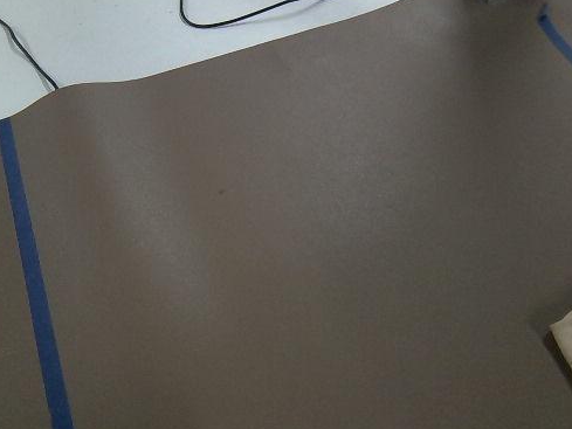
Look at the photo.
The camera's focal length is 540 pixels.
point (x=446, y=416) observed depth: 10.5in
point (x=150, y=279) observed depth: 12.1in
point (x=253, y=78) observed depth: 15.5in
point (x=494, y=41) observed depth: 16.3in
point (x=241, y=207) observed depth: 13.1in
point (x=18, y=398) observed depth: 10.6in
